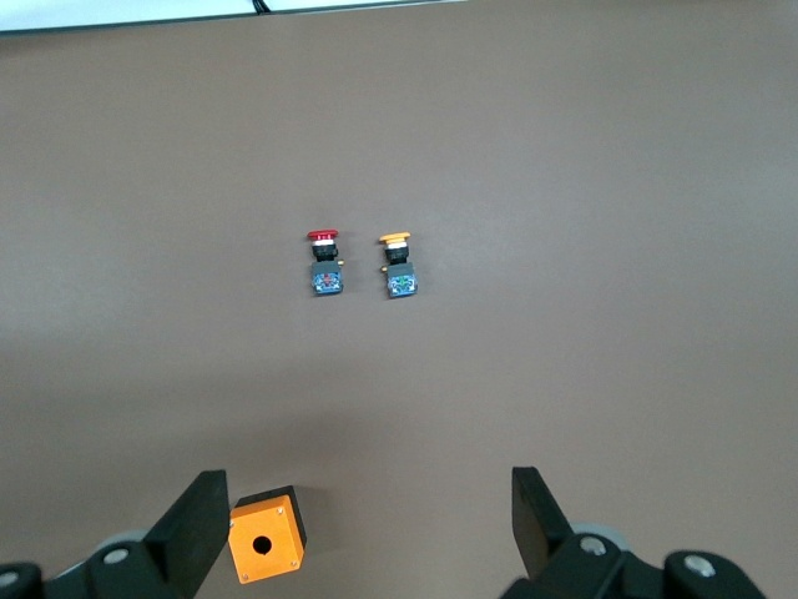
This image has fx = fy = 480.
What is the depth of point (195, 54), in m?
0.602
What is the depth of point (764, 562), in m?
0.654
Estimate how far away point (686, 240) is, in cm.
63.7
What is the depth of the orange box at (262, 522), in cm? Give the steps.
True size ~ 9.6 cm
Edges: (255, 494), (276, 574)
Size in the image = sqrt((276 - 255)**2 + (574 - 494)**2) = 83 px
Depth = focal length * true size / size in the image = 480 * 9.6 / 83 = 55.5 cm
